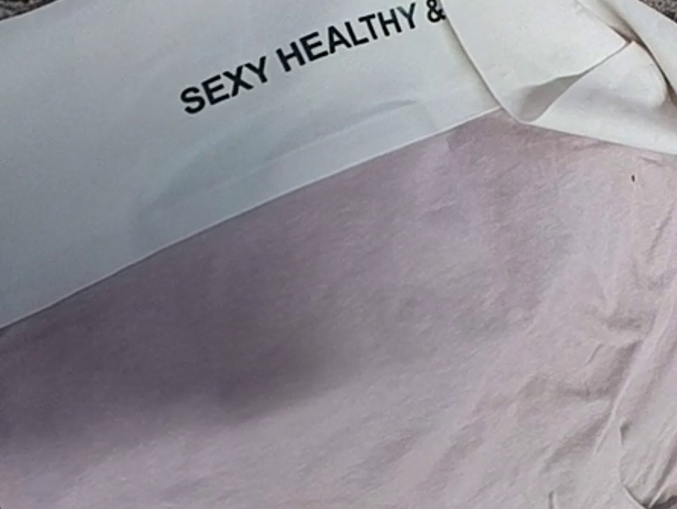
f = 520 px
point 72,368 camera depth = 12.4 cm.
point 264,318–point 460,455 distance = 7.9 cm.
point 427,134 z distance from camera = 14.2 cm.
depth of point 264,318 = 13.7 cm.
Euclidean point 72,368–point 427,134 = 11.6 cm.
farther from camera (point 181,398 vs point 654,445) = Point 654,445.
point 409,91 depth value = 13.9 cm.
